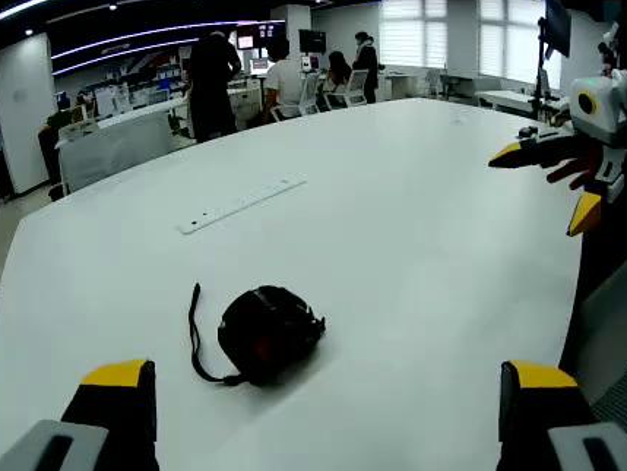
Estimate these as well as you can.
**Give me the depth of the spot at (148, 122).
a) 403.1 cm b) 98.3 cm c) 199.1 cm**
b

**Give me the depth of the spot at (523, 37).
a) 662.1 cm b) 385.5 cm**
b

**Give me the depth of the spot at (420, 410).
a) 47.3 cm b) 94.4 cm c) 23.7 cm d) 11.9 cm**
c

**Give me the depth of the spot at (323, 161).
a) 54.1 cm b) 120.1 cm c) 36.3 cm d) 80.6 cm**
d

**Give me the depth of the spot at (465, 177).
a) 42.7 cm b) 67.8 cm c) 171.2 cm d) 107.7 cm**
b

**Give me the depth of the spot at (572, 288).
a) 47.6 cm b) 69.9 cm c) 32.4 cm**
c

